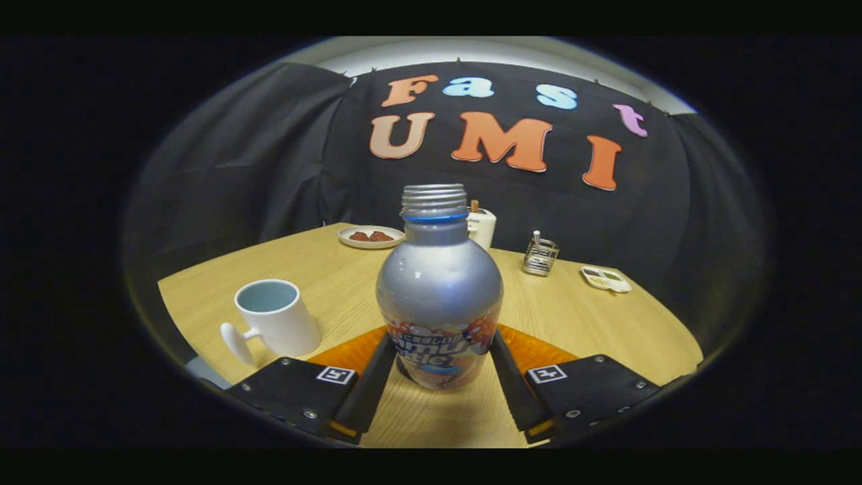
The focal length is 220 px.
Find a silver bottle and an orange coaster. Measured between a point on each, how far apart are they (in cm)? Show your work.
Silver bottle: at (438, 283), depth ≈ 9.1 cm
Orange coaster: at (539, 350), depth ≈ 10.0 cm
Gap across the image ≈ 7.6 cm
Depth gap = 10.0 - 9.1 = 0.9 cm
Total distance = √(gap across the image² + depth gap²) = √(7.6² + 0.9²) = 7.7 cm
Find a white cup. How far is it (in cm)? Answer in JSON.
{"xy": [275, 316], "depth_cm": 14.3}
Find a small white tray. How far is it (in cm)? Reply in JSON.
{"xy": [606, 277], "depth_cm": 48.7}
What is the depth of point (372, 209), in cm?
94.5
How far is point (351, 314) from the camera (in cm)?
29.5
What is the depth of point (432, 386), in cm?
12.5
